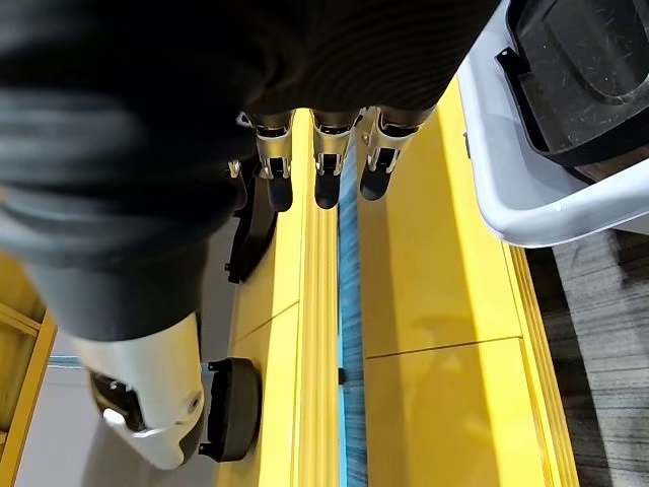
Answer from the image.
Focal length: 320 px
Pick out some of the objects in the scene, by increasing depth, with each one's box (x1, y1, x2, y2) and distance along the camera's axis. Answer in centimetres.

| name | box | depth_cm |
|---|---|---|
| black plastic part | [360, 164, 391, 201] | 15.4 |
| black plastic part | [266, 175, 293, 212] | 16.6 |
| black plastic part | [314, 172, 341, 209] | 16.6 |
| black plastic part | [496, 0, 649, 166] | 25.4 |

